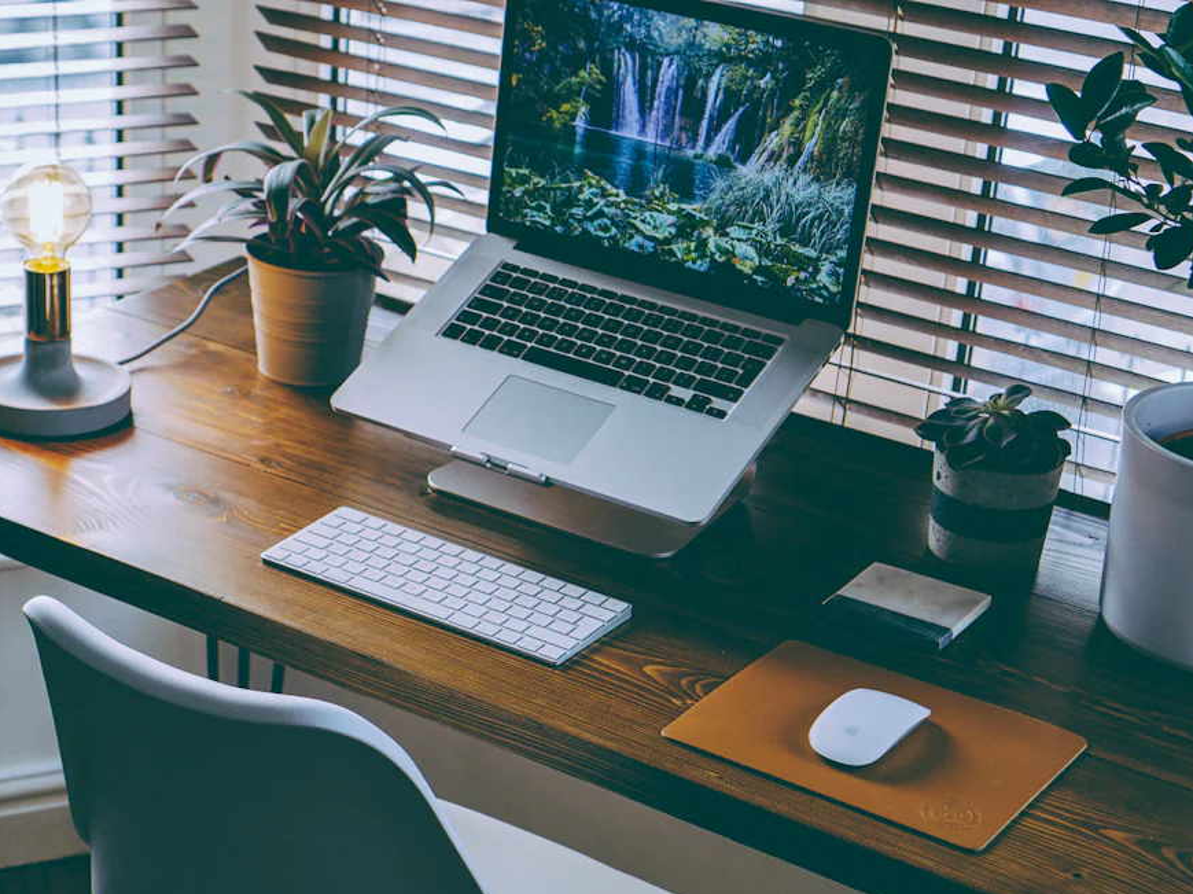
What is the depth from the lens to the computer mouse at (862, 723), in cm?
103.1
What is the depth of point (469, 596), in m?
1.211
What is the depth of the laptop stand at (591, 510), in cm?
135.8
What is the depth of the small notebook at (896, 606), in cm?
120.5
